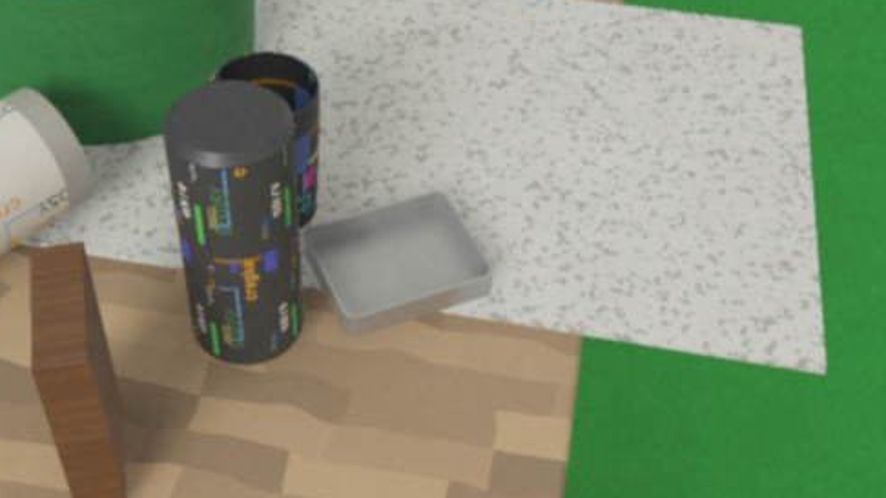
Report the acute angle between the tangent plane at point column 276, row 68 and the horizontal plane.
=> 89 deg.
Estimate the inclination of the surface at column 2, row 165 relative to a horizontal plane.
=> 39 deg.
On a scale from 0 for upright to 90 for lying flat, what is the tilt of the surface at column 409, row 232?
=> 90 deg.
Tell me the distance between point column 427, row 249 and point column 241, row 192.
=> 15.6cm.
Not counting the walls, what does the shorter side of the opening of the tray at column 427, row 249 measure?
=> 6.1cm.
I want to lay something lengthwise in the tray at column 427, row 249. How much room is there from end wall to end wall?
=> 7.5cm.
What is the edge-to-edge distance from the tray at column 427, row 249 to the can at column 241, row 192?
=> 1.4cm.
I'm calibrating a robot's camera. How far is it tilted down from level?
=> 47 deg.
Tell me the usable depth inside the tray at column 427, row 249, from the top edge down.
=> 1.2cm.
